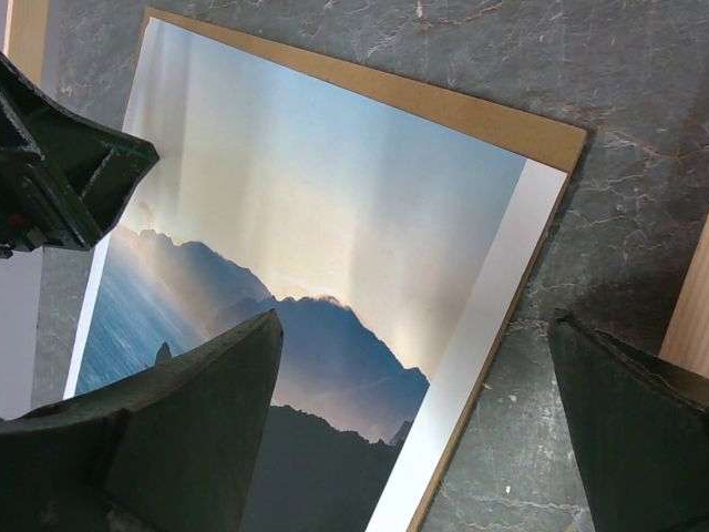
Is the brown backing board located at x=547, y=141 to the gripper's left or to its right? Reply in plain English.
With respect to the fingers, the brown backing board located at x=547, y=141 is located on the right.

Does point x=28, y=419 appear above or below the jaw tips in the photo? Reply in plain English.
Point x=28, y=419 appears below the jaw tips in the photo.

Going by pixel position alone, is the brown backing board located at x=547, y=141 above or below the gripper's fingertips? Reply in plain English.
The brown backing board located at x=547, y=141 appears above the gripper's fingertips in the image.

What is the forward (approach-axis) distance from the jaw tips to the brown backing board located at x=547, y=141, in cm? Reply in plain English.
The forward distance from the fingertips along the approach axis to the brown backing board located at x=547, y=141 is 5.3 cm.

